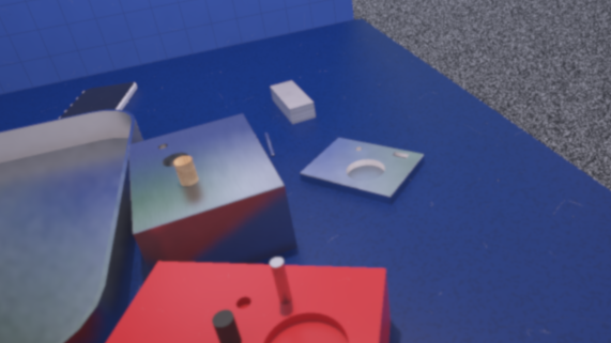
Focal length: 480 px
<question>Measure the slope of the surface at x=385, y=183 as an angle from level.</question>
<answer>0 deg</answer>
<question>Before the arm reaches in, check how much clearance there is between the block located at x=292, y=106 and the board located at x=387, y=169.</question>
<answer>7cm</answer>
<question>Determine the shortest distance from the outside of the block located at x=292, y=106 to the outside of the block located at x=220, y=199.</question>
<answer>8cm</answer>
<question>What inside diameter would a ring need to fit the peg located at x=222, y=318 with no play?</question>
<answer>1cm</answer>
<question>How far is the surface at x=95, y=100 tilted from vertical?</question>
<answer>90 deg</answer>
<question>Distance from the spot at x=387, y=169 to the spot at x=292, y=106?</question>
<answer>15cm</answer>
